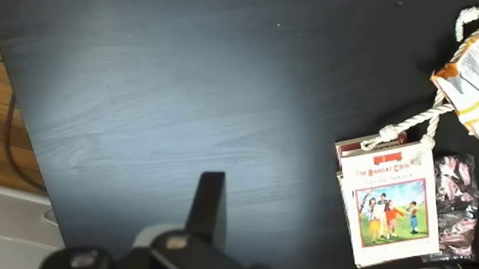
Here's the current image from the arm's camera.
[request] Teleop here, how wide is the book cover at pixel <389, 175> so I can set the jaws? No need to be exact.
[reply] 0.13 m.
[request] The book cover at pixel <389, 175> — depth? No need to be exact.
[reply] 0.77 m.
